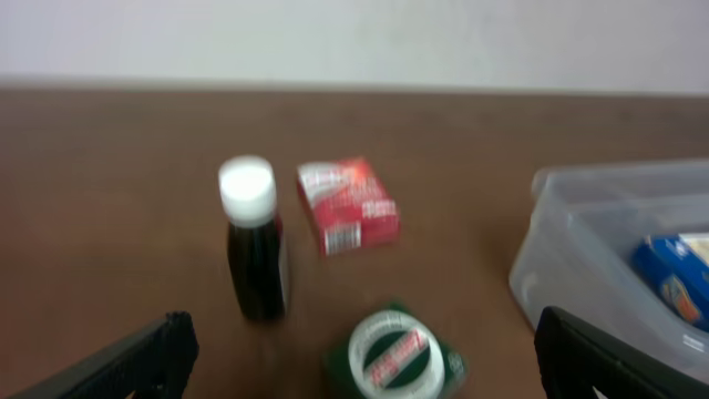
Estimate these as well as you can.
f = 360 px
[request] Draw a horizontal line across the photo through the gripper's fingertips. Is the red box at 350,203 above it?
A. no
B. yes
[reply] B. yes
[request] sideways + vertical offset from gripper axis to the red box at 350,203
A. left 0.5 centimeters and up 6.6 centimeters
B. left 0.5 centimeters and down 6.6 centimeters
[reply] B. left 0.5 centimeters and down 6.6 centimeters
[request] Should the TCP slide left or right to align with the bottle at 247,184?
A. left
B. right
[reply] A. left
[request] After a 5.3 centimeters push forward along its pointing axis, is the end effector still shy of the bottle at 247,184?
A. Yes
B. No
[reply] A. Yes
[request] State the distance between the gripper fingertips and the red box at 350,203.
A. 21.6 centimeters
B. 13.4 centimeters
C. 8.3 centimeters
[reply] A. 21.6 centimeters
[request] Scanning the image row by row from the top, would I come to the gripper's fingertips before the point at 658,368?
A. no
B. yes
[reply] B. yes
